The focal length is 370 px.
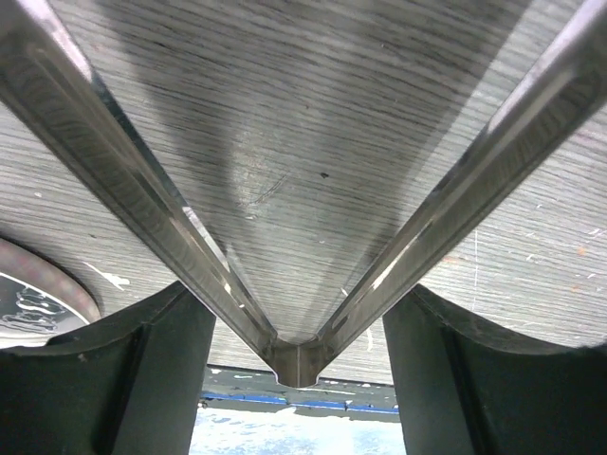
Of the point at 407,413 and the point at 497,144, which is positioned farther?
the point at 407,413

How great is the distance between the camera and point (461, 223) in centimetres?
9.0

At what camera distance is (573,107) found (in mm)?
66

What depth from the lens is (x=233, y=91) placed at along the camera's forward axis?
0.282 ft

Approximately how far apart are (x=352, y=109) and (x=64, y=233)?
10.9 cm

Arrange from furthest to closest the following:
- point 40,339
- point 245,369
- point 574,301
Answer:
point 245,369 → point 40,339 → point 574,301

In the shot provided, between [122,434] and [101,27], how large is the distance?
0.082m

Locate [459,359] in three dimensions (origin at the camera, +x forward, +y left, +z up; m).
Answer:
(0.074, -0.031, -0.026)

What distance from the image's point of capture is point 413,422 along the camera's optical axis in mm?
105

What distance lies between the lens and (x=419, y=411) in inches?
3.88

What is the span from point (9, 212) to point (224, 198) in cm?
7.3

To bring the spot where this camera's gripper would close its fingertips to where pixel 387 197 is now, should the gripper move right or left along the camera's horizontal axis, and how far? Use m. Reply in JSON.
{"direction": "right", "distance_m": 0.028}

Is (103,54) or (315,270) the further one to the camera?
(315,270)

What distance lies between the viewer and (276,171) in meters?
0.106

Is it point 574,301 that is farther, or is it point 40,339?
point 40,339

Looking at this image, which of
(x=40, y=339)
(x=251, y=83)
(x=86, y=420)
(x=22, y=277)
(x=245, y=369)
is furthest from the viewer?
(x=245, y=369)

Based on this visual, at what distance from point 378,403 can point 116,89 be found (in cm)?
32.1

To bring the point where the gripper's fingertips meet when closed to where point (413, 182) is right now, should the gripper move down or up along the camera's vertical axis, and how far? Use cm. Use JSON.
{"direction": "up", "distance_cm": 3.1}

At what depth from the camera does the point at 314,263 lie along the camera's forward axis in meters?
0.145

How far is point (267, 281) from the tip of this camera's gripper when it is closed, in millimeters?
16

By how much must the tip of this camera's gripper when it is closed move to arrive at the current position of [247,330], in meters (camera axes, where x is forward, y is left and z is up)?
(0.004, 0.021, -0.025)

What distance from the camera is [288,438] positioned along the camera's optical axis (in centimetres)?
46.3

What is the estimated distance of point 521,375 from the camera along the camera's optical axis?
5.3 cm

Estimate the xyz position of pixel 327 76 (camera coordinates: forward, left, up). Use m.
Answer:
(0.083, -0.005, 0.034)

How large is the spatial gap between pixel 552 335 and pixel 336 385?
151mm

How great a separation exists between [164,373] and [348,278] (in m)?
0.083

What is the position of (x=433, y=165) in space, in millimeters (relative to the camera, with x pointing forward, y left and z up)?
(104, -36, 18)
